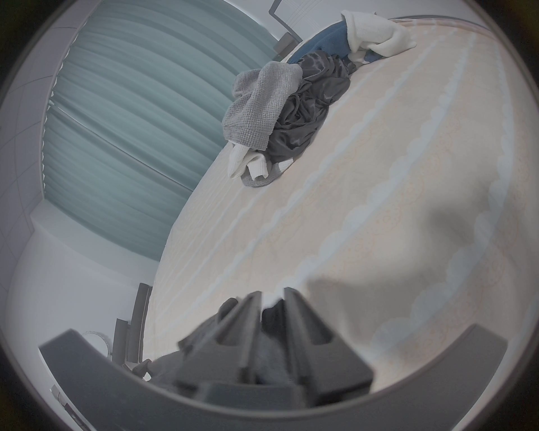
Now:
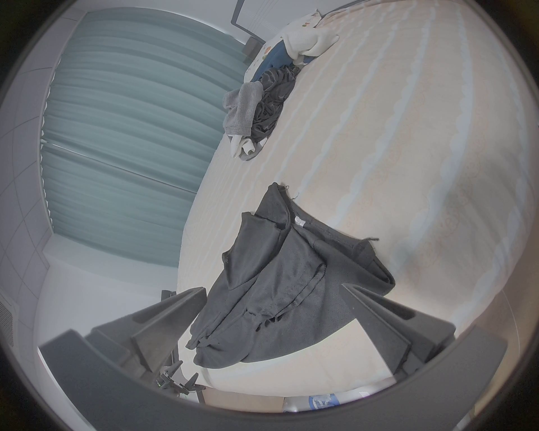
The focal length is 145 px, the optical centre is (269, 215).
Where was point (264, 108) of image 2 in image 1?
[297, 107]
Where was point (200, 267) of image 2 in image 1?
[170, 300]
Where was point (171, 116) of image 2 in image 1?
[182, 103]
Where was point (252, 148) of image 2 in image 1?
[263, 173]
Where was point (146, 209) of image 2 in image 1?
[138, 197]
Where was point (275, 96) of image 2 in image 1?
[319, 93]
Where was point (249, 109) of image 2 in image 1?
[274, 102]
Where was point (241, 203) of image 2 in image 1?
[227, 263]
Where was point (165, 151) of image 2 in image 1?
[169, 139]
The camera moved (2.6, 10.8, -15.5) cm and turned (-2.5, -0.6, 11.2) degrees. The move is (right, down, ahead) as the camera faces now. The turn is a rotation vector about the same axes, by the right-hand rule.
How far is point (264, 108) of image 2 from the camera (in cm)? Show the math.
Same point in image 1: (297, 107)
Lens distortion: too large to triangulate
Depth ≈ 33.2 cm
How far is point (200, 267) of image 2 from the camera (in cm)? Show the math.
Same point in image 1: (170, 300)
Lens distortion: too large to triangulate
Depth ≈ 56.1 cm
